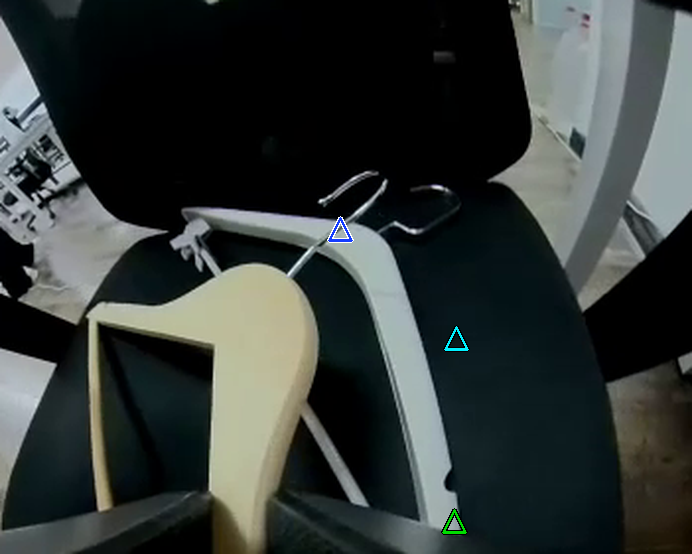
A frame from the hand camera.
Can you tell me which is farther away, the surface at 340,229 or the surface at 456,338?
The surface at 340,229 lies farther out.

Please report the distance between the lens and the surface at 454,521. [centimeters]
I'd estimate 12.9 cm.

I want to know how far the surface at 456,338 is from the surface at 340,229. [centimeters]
That's roughly 13.4 cm.

